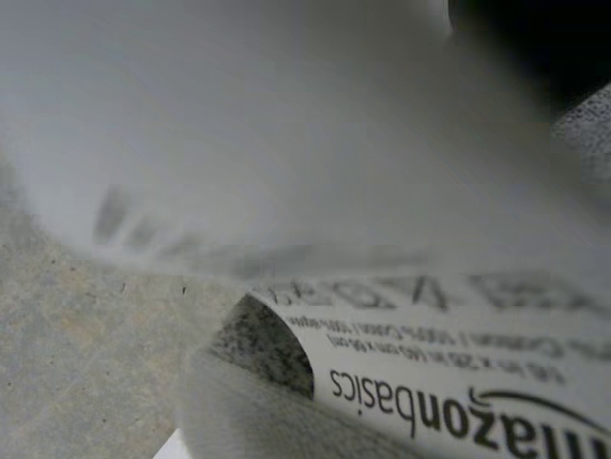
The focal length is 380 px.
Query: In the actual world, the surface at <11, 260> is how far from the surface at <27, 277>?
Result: It's about 2.3cm.
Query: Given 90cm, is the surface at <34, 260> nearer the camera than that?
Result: Yes.
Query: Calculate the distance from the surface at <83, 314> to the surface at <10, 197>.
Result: Close to 14.3cm.
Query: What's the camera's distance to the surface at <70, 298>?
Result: About 39.8cm from the camera.
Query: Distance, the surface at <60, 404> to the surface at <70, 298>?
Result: Best guess: 10.8cm.
